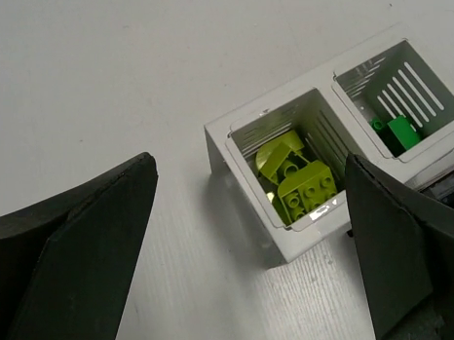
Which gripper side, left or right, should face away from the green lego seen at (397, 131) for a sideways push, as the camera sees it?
left
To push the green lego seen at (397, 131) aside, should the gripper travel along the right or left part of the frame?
right
